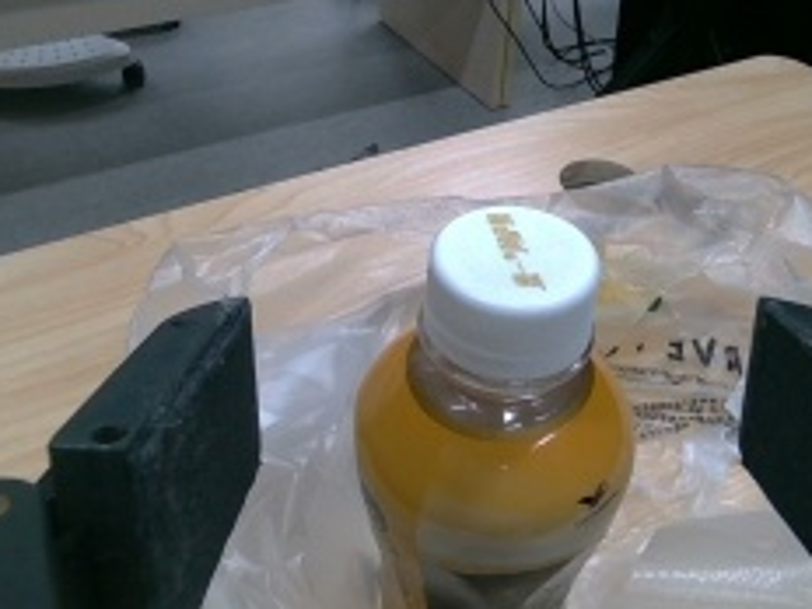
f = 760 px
Ignore everything else; how wide is the white cap? Give it in mm.
=> approx. 27mm
